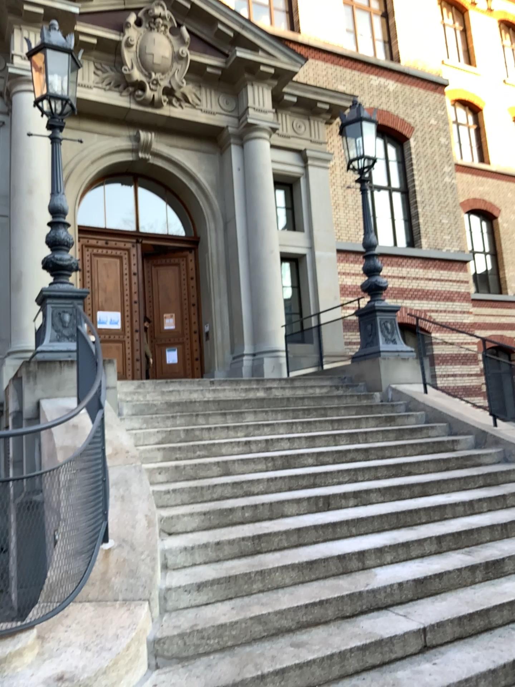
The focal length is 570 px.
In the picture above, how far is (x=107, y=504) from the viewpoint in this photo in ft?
12.2

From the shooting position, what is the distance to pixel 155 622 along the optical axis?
2.94m

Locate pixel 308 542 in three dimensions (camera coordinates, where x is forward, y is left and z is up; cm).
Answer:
(394, -36, -142)

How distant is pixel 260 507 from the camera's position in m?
4.30

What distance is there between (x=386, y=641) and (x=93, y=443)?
1.96m

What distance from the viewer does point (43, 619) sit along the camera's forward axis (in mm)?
2752

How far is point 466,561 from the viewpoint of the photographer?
12.6 feet

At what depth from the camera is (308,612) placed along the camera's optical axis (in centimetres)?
319

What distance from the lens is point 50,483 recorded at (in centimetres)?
273

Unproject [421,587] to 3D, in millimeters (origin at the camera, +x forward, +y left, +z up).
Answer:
(3592, -1036, -1581)

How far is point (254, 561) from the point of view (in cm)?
353

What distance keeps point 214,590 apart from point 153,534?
50 cm

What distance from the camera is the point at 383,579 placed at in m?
3.54

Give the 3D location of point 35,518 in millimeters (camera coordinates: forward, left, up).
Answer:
(2672, 1036, -850)
